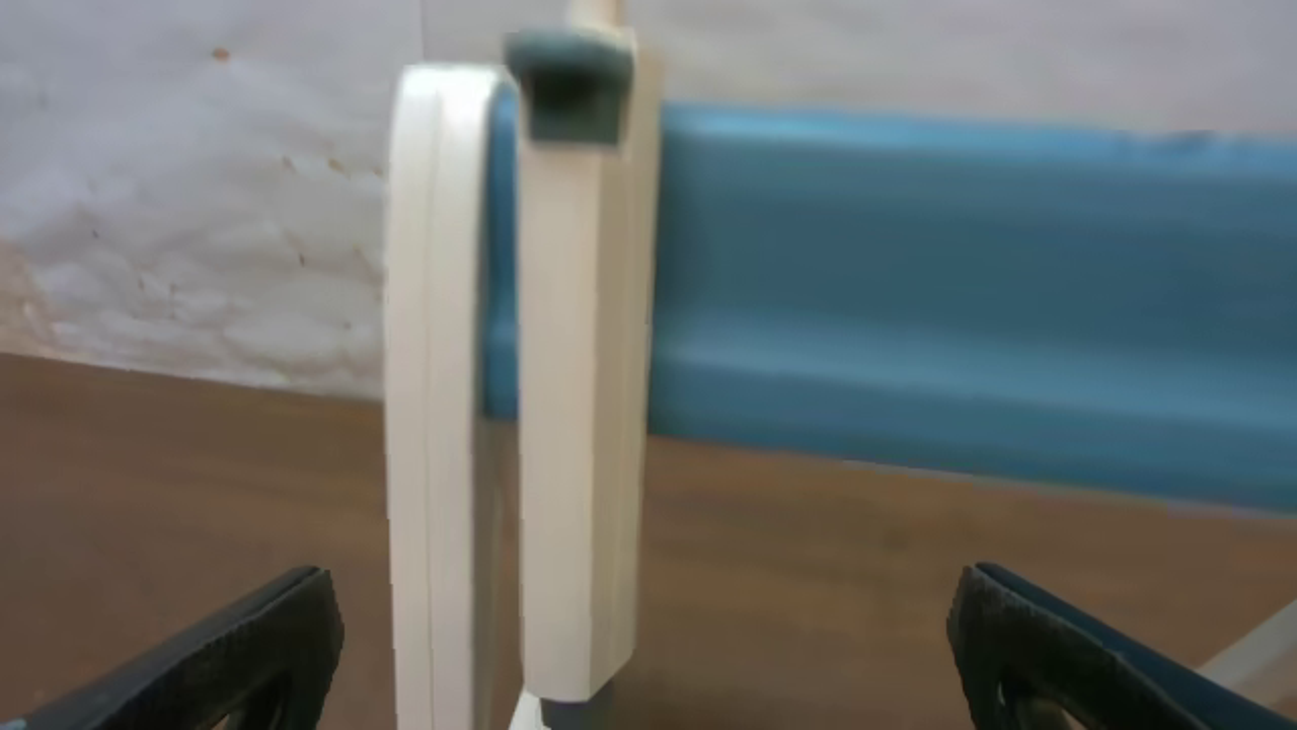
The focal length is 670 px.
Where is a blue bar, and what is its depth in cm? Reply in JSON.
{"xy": [969, 297], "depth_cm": 12.9}
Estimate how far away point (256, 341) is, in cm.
52.6
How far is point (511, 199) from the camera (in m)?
0.134
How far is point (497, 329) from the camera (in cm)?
14.7
